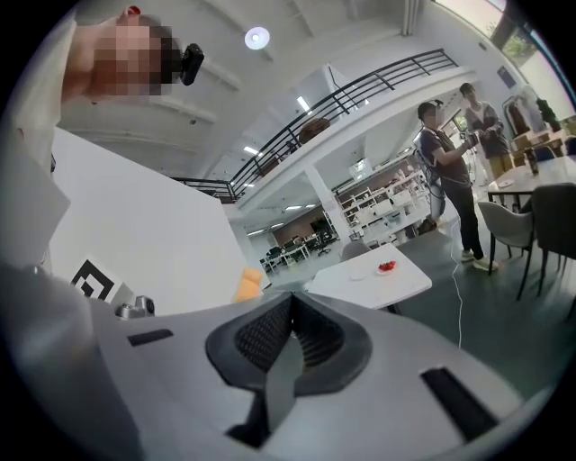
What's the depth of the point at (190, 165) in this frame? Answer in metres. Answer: The distance from the camera to the point at (190, 165) is 4.52 m.
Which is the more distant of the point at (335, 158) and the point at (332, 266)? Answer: Between the point at (335, 158) and the point at (332, 266), the one lying at greater depth is the point at (335, 158).
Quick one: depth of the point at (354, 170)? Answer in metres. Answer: Looking through the camera, the point at (354, 170) is about 2.53 m away.
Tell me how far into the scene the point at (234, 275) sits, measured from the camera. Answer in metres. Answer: Looking through the camera, the point at (234, 275) is about 1.35 m away.
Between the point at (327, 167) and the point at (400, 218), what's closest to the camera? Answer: Checking the point at (327, 167) against the point at (400, 218), the one with less depth is the point at (400, 218).
